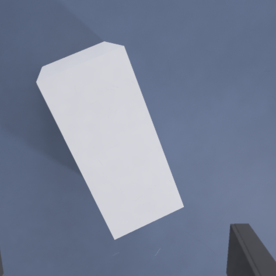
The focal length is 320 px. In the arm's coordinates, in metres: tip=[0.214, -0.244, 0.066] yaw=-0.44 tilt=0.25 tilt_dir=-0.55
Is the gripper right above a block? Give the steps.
Block: at (111, 136)
Spot straight below the gripper: (89, 156)
Offset right in the image ≈ 0.014 m
Offset up in the image ≈ 0.012 m
Image right, in the arm's axes = (cos(yaw), sin(yaw)) = (cos(-0.44), sin(-0.44)) = (0.905, -0.426)
Image up, in the arm's axes = (-sin(yaw), cos(yaw)) = (0.426, 0.905)
Move = offset right × image right + offset up × image up = 0.014 × (0.905, -0.426) + 0.012 × (0.426, 0.905) = (0.018, 0.005) m
Goal = tip + move = (0.214, -0.244) + (0.018, 0.005) = (0.232, -0.239) m
Distance to move = √(0.018² + 0.005²) = 0.019 m
Lined up (within 0.02 m)? 0.019 < 0.02, so yes
